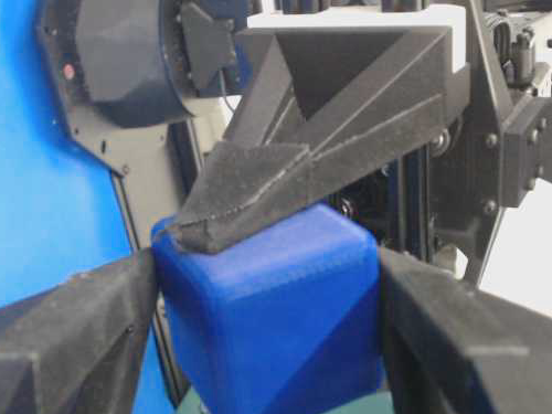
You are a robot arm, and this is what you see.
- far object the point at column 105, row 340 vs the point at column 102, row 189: the point at column 102, row 189
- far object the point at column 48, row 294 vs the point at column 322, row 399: the point at column 322, row 399
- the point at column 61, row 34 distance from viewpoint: 21.1 inches
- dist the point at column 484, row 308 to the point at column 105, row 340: 2.4 inches
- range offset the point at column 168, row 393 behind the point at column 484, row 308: 23.4 inches
